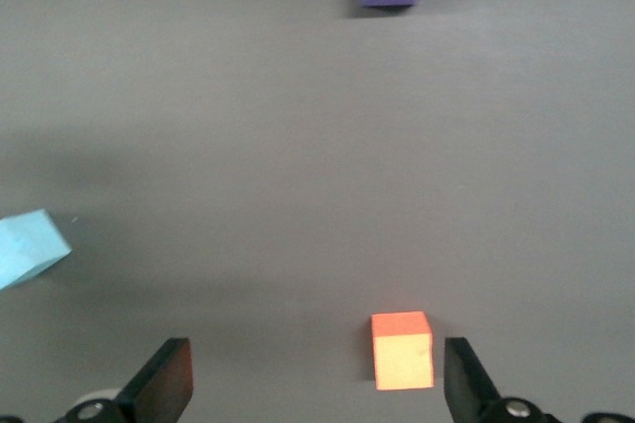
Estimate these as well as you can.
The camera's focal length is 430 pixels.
Input: To place the blue block @ x=20, y=246 at the orange block @ x=400, y=333, which direction across the image would it travel, left or right?
Output: right
Input: Tell me whether the blue block @ x=20, y=246 needs to go down or up in the image to reach the orange block @ x=400, y=333.
Output: down
Input: Does the width of the orange block @ x=400, y=333 fall short of 3cm?
Output: no
